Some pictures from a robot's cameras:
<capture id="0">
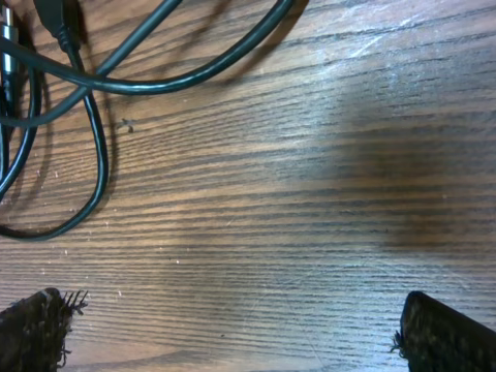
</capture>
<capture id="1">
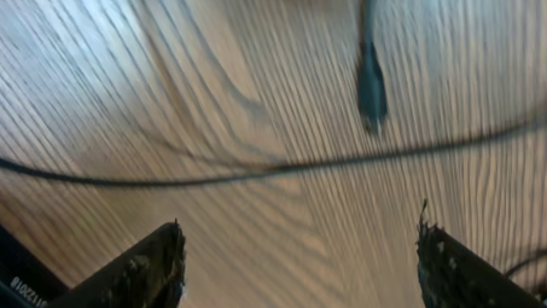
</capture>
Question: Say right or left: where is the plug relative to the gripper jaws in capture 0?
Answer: Left.

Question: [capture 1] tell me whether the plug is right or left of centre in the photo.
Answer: Right.

